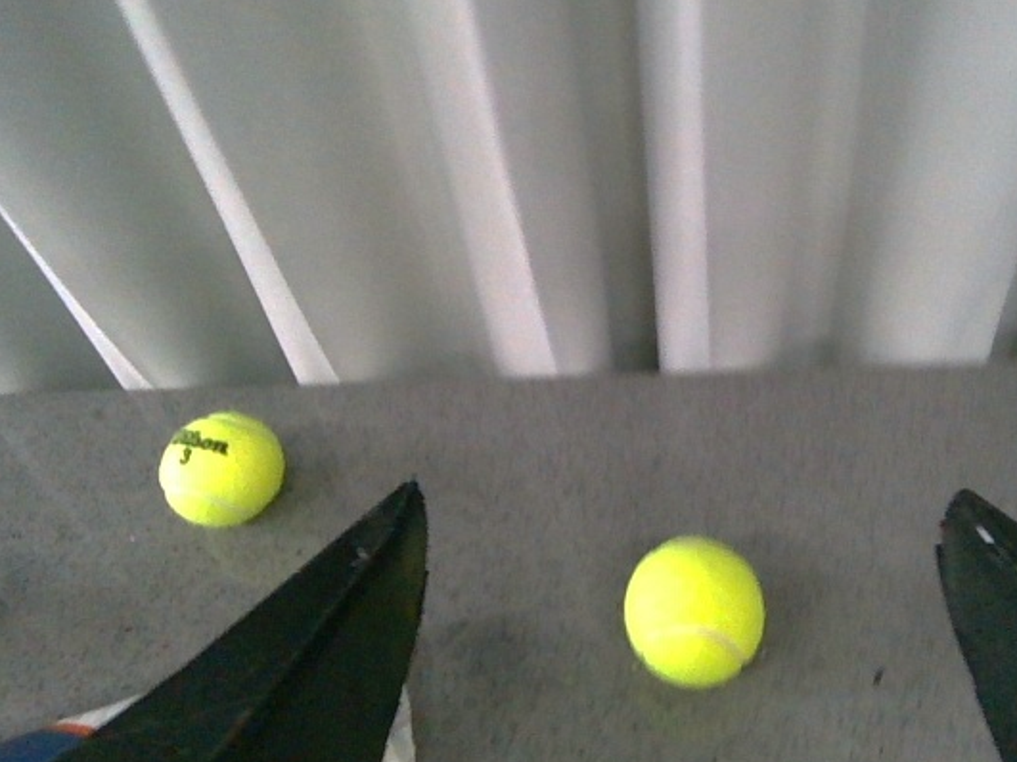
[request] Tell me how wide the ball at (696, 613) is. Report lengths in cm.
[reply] 6.6 cm
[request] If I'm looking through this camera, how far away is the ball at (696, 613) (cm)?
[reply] 34.9 cm
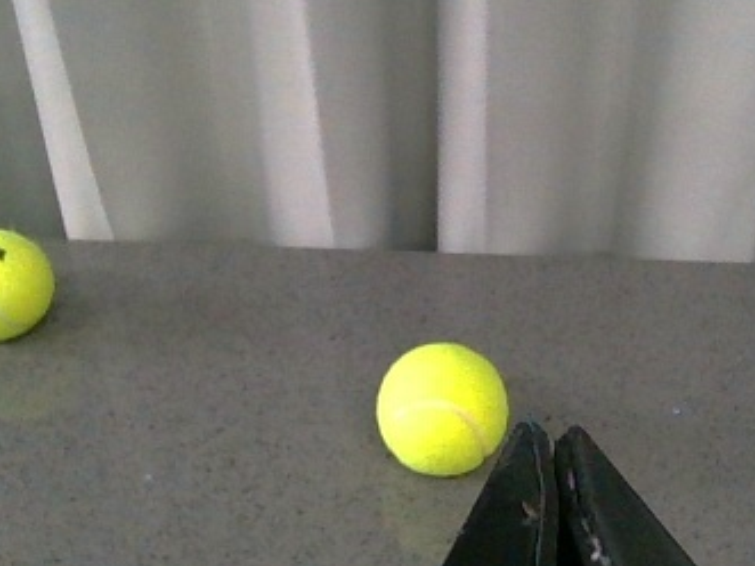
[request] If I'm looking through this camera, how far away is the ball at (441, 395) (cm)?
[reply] 45.2 cm
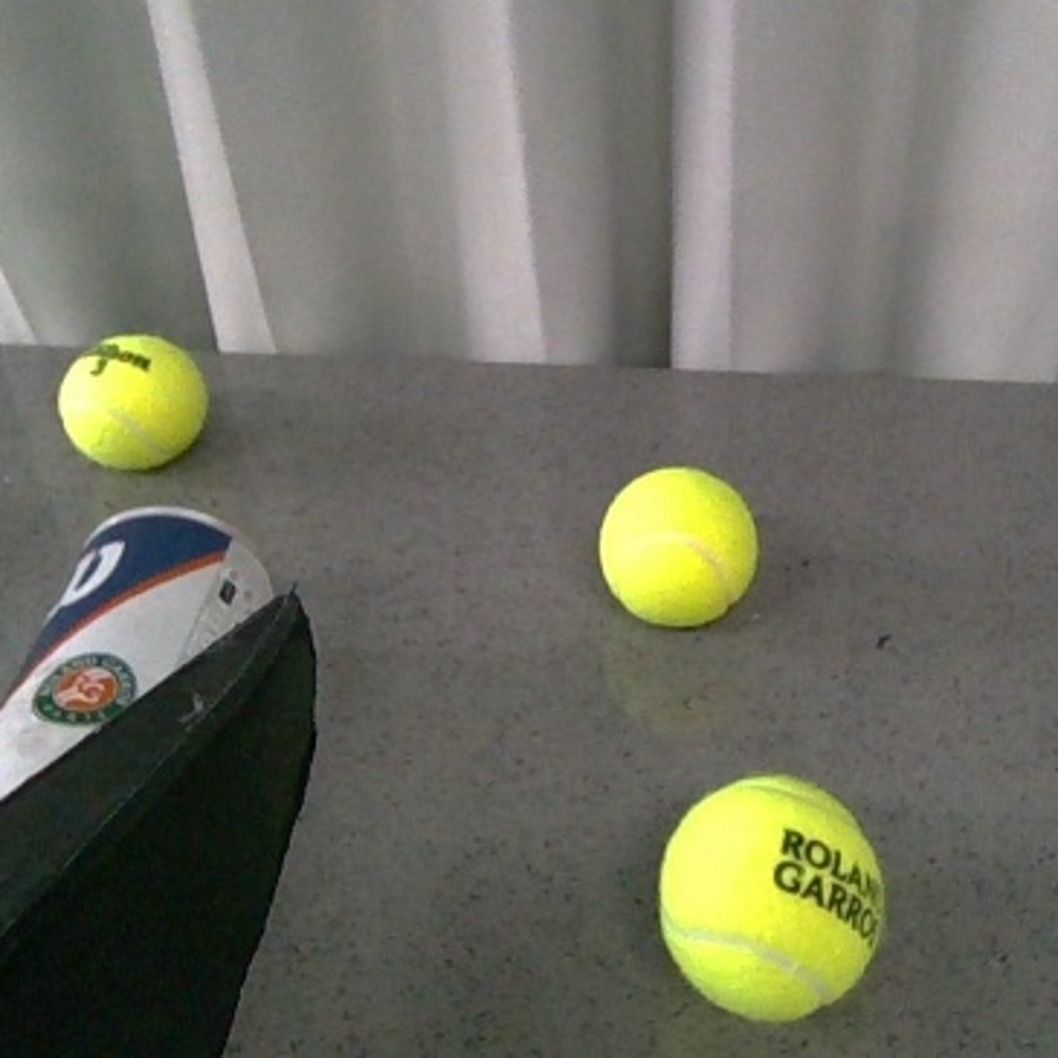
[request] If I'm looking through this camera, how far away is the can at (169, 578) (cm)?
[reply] 42.4 cm
